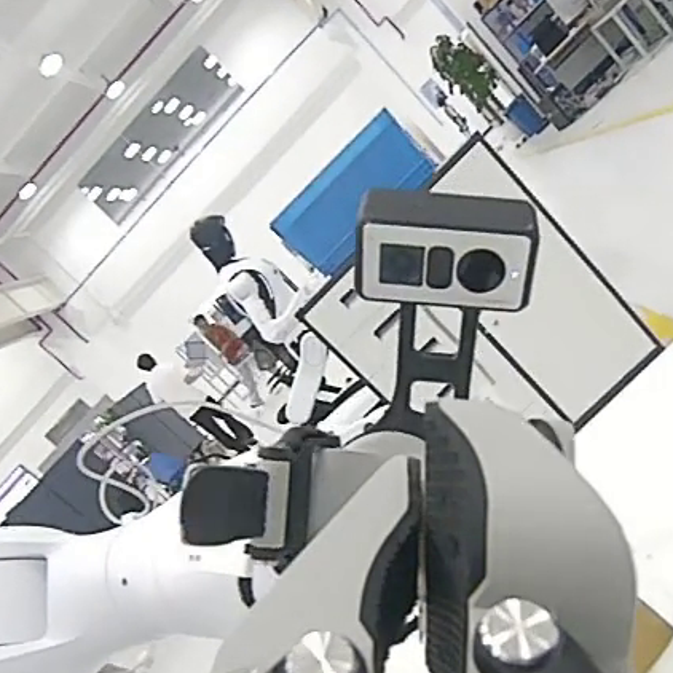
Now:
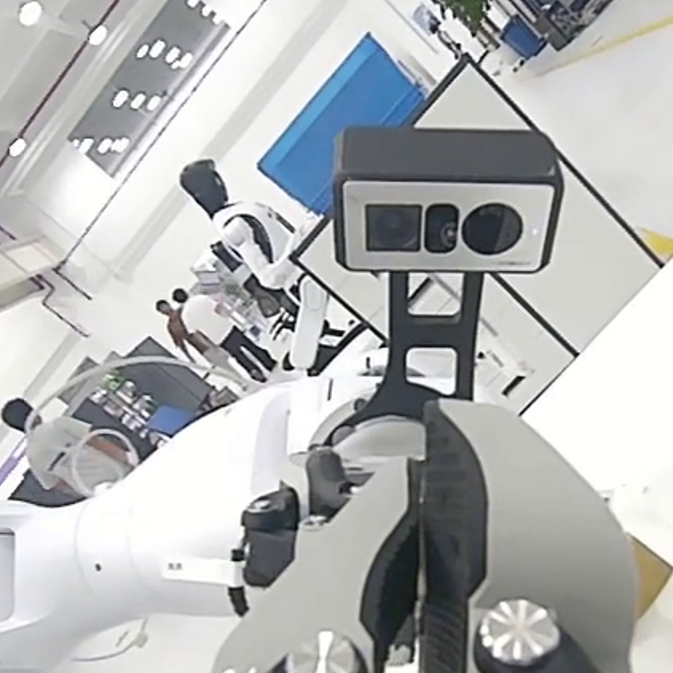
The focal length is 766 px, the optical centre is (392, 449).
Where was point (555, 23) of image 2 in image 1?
[558, 104]
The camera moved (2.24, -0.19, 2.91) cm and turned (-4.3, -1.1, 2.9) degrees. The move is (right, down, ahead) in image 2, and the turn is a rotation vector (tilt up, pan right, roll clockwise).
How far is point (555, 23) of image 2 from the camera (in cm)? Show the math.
Match in image 1: (558, 104)
Lens distortion: small
Corrected for the turn = (558, 104) rotated by (4.3, 1.1, -2.9) degrees = (560, 22)
Parallax in x = 560 - 555 = 5 px, too small to triangulate
Estimated depth ≈ 548.1 cm
